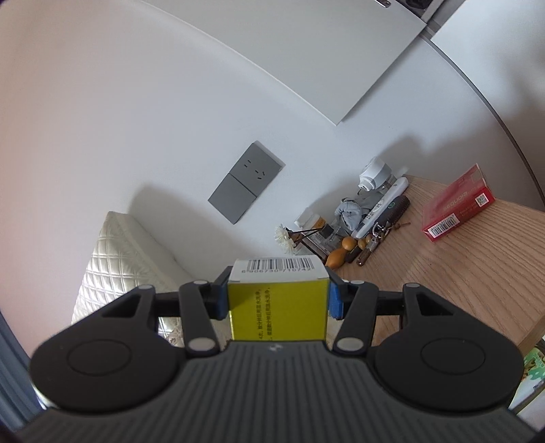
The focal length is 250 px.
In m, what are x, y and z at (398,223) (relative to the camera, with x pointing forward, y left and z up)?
(0.354, -0.185, -0.019)

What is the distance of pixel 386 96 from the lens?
0.477 metres

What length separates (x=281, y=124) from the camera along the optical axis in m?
0.529

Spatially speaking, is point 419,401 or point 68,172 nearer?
point 419,401

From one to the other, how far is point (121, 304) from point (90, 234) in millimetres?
844

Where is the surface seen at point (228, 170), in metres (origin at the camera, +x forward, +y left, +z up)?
(0.568, 0.110, 0.092)

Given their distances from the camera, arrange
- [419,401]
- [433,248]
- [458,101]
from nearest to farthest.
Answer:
[419,401] < [433,248] < [458,101]

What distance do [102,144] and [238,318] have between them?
76.0 cm

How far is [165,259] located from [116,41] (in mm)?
700

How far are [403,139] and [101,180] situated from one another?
2.725ft

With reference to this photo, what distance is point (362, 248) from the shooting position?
1.256 ft

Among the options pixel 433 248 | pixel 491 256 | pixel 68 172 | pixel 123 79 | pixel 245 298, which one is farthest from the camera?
pixel 68 172

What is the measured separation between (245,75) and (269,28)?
0.422ft

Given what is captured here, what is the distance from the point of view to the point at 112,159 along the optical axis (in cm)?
61.8

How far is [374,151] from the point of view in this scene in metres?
0.508

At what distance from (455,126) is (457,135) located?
0.020 meters

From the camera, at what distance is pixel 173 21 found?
510 mm

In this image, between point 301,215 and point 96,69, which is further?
point 96,69

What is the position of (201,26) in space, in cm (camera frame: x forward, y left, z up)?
(48.4, 18.6, 45.4)

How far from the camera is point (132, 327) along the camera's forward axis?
0.189 feet

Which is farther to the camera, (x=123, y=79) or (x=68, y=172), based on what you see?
(x=68, y=172)

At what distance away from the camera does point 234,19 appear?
1.537 ft

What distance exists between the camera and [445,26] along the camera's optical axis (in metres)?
0.327
